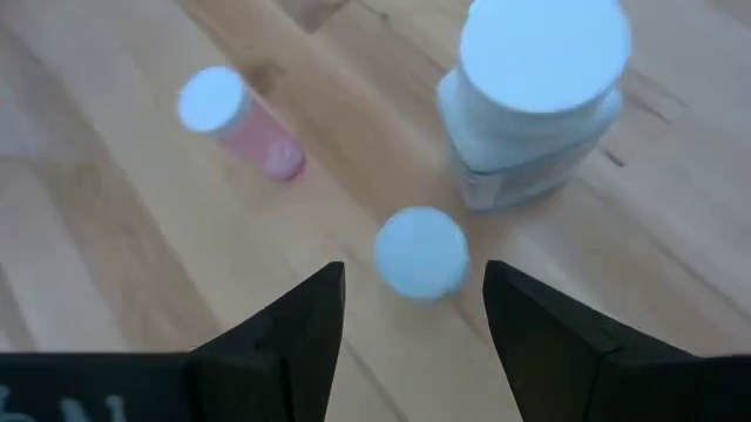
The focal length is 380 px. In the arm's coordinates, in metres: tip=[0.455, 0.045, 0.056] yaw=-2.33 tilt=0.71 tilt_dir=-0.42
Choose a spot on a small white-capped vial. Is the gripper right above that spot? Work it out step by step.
Small white-capped vial: at (420, 253)
Spot straight below the gripper: (417, 278)
Gap right in the image ≈ 0.002 m
Gap up in the image ≈ 0.007 m
Image right, in the arm's axes = (cos(yaw), sin(yaw)) = (cos(-2.33), sin(-2.33)) = (-0.688, -0.725)
Image up, in the arm's axes = (-sin(yaw), cos(yaw)) = (0.725, -0.688)
Move = gap right * image right + gap up * image up = 0.002 * (-0.688, -0.725) + 0.007 * (0.725, -0.688) = (0.004, -0.006) m
New position = tip + move = (0.455, 0.045) + (0.004, -0.006) = (0.459, 0.039) m
Distance to move = sqrt(0.004^2 + (-0.006)^2) = 0.007 m
Lined up (within 0.02 m)? 0.007 < 0.02, so yes
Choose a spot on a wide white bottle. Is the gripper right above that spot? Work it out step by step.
Wide white bottle: at (534, 100)
Spot straight below the gripper: (417, 278)
Gap right in the image ≈ 0.034 m
Gap up in the image ≈ 0.037 m
Image right, in the arm's axes = (cos(yaw), sin(yaw)) = (cos(-2.33), sin(-2.33)) = (-0.688, -0.725)
Image up, in the arm's axes = (-sin(yaw), cos(yaw)) = (0.725, -0.688)
Move = gap right * image right + gap up * image up = 0.034 * (-0.688, -0.725) + 0.037 * (0.725, -0.688) = (0.003, -0.050) m
New position = tip + move = (0.455, 0.045) + (0.003, -0.050) = (0.458, -0.005) m
Distance to move = sqrt(0.003^2 + (-0.050)^2) = 0.050 m
Lined up (within 0.02 m)? 0.050 >= 0.02, so no
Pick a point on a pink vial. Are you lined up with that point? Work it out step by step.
Pink vial: at (241, 123)
Spot straight below the gripper: (417, 278)
Gap right in the image ≈ -0.063 m
Gap up in the image ≈ 0.058 m
Image right, in the arm's axes = (cos(yaw), sin(yaw)) = (cos(-2.33), sin(-2.33)) = (-0.688, -0.725)
Image up, in the arm's axes = (-sin(yaw), cos(yaw)) = (0.725, -0.688)
Move = gap right * image right + gap up * image up = -0.063 * (-0.688, -0.725) + 0.058 * (0.725, -0.688) = (0.085, 0.006) m
New position = tip + move = (0.455, 0.045) + (0.085, 0.006) = (0.540, 0.051) m
Distance to move = sqrt(0.085^2 + 0.006^2) = 0.085 m
Lined up (within 0.02 m)? 0.085 >= 0.02, so no
